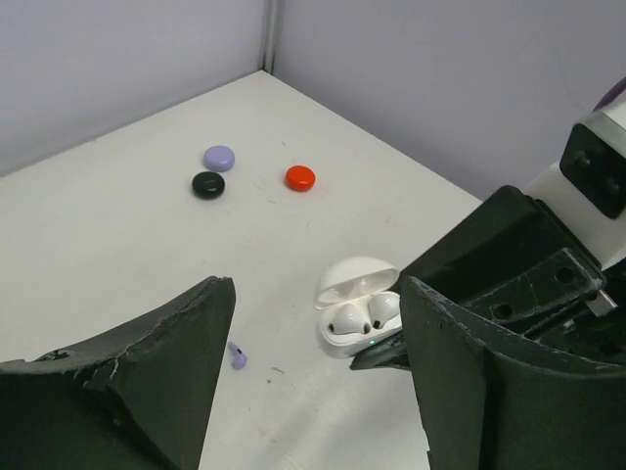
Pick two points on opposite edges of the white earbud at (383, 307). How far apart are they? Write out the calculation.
True size ≈ 1.5 cm
Edges: (382, 292), (385, 322)
Size in pixels = sqrt((385 - 382)^2 + (322 - 292)^2) = 30 px
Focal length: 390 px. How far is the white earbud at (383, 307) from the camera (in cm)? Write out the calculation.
Depth = focal length * true size / size in pixels = 390 * 1.5 / 30 = 19.5 cm
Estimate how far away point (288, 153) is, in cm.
68.1
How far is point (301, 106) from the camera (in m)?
0.786
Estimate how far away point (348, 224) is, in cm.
59.9
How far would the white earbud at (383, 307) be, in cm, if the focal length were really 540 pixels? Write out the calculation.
Depth = focal length * true size / size in pixels = 540 * 1.5 / 30 = 27.0 cm
